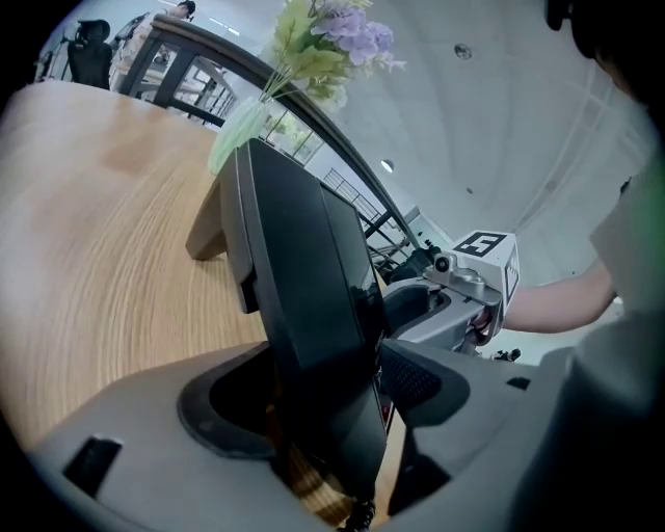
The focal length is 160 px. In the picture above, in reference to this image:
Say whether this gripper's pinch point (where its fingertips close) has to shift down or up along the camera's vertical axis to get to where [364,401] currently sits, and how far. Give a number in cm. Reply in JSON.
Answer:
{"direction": "down", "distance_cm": 3.2}

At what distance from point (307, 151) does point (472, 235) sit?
6.41 metres

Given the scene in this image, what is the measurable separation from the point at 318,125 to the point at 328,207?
65.1 cm

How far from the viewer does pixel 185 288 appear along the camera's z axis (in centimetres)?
8.7

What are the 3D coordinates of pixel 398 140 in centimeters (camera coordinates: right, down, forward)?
(199.4, -374.4, 374.3)

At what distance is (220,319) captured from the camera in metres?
0.09

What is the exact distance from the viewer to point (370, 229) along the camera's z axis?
4.108 feet

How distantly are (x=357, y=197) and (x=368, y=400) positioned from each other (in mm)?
6697

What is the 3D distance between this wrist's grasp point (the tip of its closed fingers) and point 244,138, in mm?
273

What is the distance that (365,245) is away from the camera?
0.14m

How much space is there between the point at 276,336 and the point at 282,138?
21.126 feet

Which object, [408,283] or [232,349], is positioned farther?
[408,283]

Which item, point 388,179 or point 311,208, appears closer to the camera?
point 311,208

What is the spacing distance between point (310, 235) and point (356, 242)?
0.210 feet

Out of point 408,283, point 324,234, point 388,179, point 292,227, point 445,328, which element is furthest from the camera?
point 388,179

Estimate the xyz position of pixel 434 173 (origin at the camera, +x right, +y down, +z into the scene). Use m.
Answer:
(3.098, -2.799, 3.810)

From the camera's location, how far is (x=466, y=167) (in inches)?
109.19

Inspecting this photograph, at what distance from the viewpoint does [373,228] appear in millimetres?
1245

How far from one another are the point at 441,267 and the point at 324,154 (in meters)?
6.47

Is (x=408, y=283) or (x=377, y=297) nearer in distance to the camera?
(x=377, y=297)

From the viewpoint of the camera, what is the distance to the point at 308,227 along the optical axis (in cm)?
6.6

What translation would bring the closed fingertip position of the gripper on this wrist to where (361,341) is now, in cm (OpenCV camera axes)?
(0.9, -1.0, -2.5)

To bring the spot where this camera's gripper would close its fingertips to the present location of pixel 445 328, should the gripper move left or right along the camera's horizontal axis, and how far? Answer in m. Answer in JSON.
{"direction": "right", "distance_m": 0.082}

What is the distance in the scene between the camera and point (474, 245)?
0.484 ft

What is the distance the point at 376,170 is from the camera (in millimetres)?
5527

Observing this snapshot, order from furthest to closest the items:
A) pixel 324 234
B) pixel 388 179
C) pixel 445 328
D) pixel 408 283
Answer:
pixel 388 179
pixel 408 283
pixel 445 328
pixel 324 234

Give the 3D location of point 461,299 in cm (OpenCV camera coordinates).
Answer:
(12.6, 3.3, 12.5)
